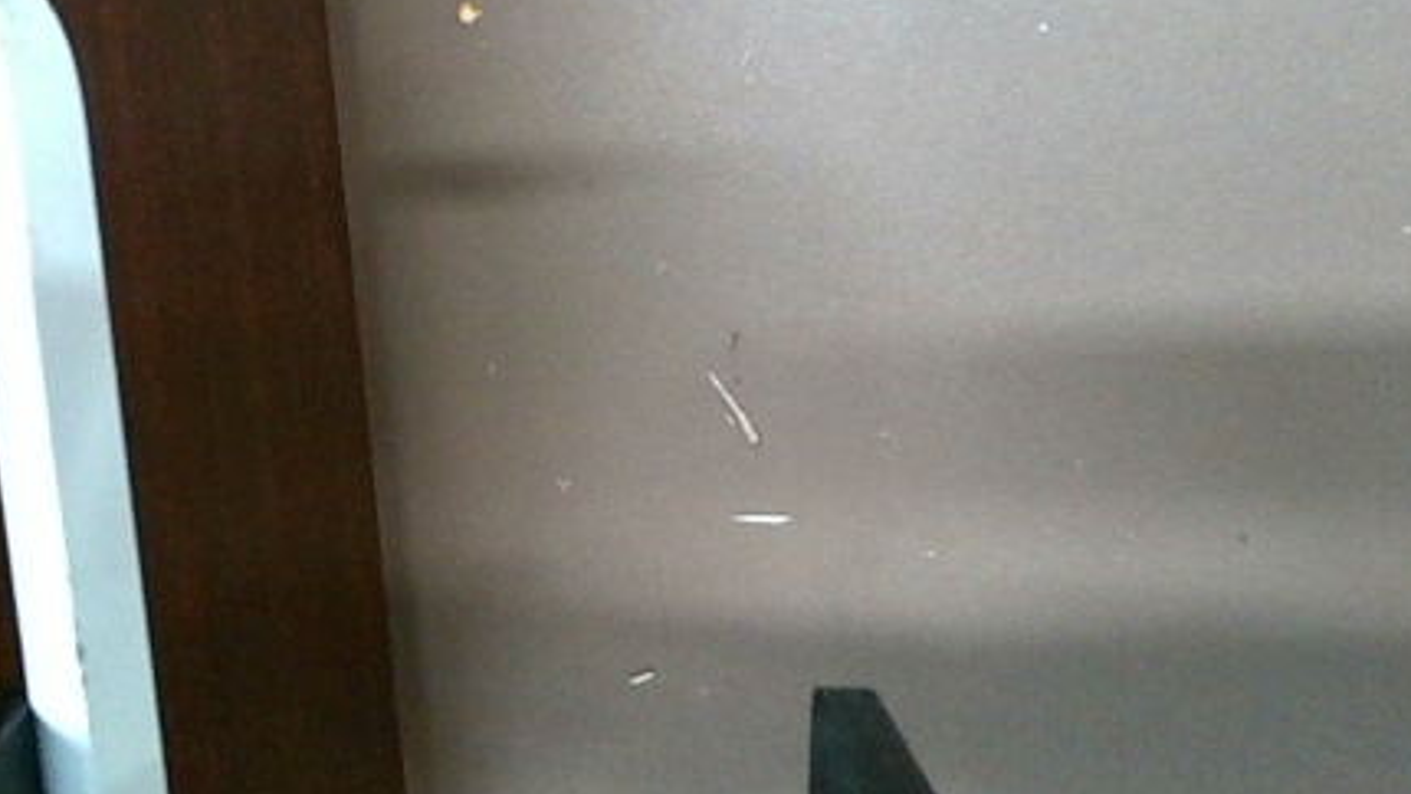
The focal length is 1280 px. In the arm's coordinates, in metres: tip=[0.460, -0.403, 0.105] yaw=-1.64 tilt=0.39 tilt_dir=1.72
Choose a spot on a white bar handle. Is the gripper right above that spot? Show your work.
White bar handle: at (50, 388)
Going straight down, the gripper lands at: (671, 443)
Gap right in the picture: about -0.028 m
Gap up in the picture: about 0.051 m
Picture right, in the arm's axes = (cos(yaw), sin(yaw)) = (cos(-1.64), sin(-1.64)) = (-0.069, -0.998)
Picture up, in the arm's axes = (-sin(yaw), cos(yaw)) = (0.998, -0.069)
Move = gap right * picture right + gap up * picture up = -0.028 * (-0.069, -0.998) + 0.051 * (0.998, -0.069) = (0.053, 0.024) m
Target = tip + move = (0.460, -0.403) + (0.053, 0.024) = (0.513, -0.379) m
Length of the move = sqrt(0.053^2 + 0.024^2) = 0.058 m
Lined up (within 0.02 m)? 0.058 >= 0.02, so no
